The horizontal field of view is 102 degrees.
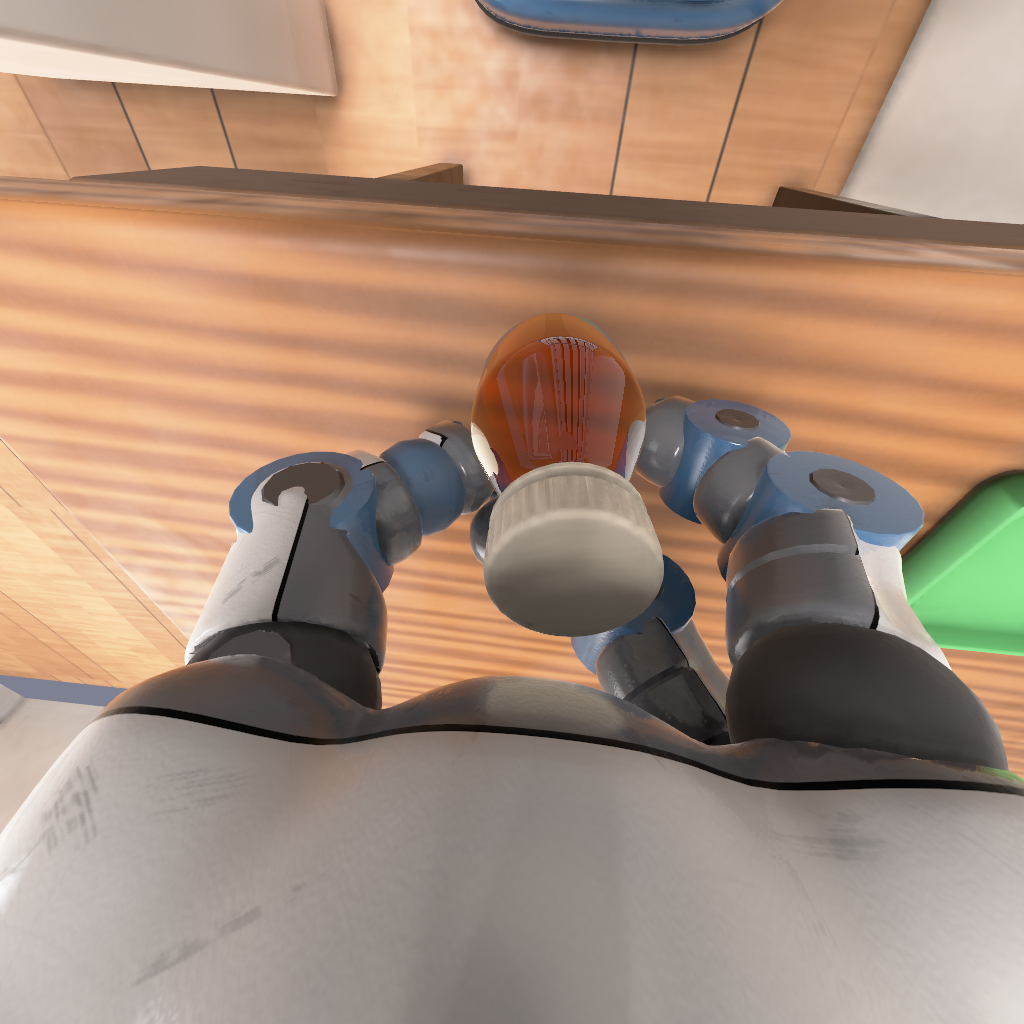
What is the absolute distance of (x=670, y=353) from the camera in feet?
0.425

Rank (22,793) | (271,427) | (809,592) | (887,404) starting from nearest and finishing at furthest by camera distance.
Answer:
(809,592) → (887,404) → (271,427) → (22,793)

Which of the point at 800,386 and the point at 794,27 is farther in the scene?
the point at 794,27

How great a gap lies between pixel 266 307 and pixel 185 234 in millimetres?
25

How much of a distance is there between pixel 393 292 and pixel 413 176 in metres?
0.553

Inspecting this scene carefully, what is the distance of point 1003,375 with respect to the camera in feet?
0.411

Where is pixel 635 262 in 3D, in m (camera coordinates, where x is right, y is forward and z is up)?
(0.034, 0.115, 0.070)

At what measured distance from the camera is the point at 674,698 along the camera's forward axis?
0.071 meters

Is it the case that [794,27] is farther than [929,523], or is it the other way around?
[794,27]

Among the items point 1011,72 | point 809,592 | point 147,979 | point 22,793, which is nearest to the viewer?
point 147,979

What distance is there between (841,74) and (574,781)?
1071mm

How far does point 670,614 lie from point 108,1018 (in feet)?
0.265

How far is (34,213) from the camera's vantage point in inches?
4.71

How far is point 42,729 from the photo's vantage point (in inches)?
112.85

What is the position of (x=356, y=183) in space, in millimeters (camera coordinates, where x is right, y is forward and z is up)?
(-70, 186, 149)

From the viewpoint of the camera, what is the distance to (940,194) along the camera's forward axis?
1.804 feet

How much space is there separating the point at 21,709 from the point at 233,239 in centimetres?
471.1

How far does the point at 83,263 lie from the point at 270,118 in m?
0.931

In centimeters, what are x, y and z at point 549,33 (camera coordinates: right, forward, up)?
(5.5, 60.4, 70.4)

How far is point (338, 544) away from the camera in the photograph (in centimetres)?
7.1

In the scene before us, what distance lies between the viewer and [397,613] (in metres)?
0.245

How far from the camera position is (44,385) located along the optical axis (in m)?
0.158

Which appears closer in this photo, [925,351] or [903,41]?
[925,351]
